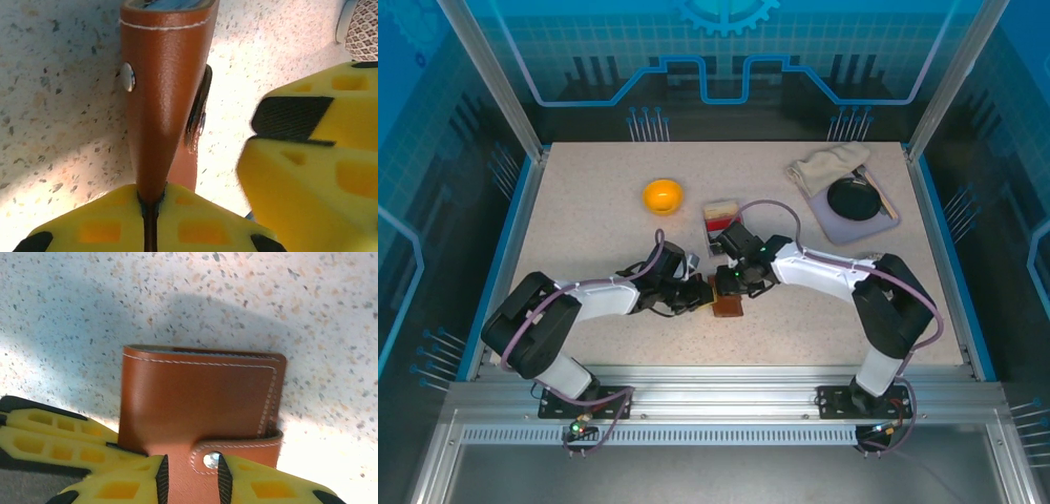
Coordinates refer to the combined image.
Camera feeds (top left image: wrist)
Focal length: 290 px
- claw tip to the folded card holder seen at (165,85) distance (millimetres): 47
